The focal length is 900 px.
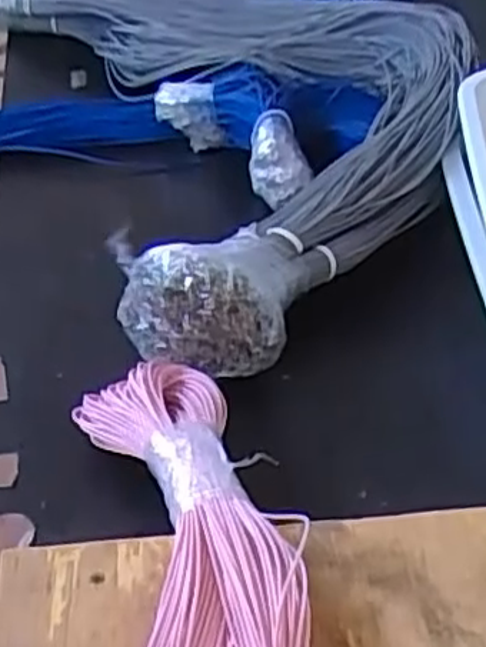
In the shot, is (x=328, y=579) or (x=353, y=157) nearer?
(x=328, y=579)

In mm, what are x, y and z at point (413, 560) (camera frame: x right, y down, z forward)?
(92, 127, 473)

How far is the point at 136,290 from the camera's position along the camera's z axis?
624 mm

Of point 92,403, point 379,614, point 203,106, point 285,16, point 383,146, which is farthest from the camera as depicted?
point 285,16

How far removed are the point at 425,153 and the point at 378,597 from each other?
0.389 metres

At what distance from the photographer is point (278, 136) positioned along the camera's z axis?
0.789 metres

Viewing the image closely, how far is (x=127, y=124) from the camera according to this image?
90.2cm

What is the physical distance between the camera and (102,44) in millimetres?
985

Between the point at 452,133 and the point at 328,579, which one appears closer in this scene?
the point at 328,579

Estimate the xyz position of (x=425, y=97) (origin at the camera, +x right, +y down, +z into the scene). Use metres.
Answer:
(0.150, -0.184, 0.769)

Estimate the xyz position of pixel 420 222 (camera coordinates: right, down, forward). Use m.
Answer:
(0.143, -0.080, 0.739)

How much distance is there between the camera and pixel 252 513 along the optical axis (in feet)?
1.543

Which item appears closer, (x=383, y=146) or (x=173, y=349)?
(x=173, y=349)

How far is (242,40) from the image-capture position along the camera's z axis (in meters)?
0.934

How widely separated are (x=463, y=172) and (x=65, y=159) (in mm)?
385

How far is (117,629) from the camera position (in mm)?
447

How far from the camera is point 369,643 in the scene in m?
0.434

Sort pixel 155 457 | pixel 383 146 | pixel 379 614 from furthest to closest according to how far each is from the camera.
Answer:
pixel 383 146
pixel 155 457
pixel 379 614

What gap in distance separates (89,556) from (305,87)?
0.522 meters

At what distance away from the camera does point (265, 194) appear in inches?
31.15

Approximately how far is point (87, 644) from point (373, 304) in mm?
366

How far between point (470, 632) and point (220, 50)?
61.6cm

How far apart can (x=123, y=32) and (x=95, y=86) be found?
0.061 metres
